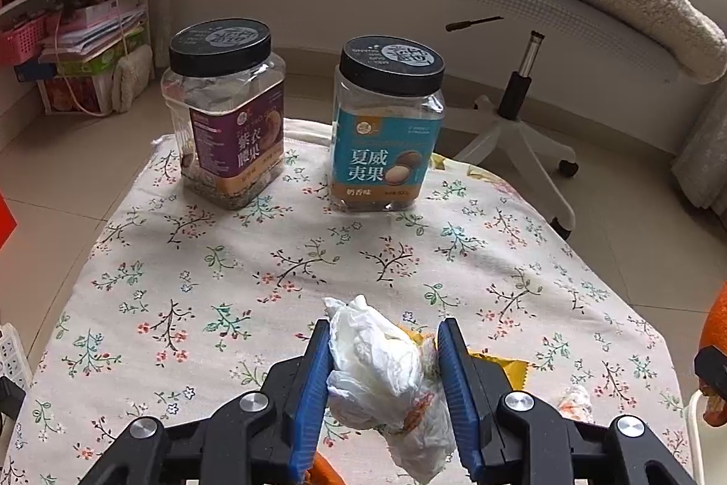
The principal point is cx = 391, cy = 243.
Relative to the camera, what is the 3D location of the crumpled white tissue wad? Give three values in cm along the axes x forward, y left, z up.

(9.9, 0.1, -3.8)

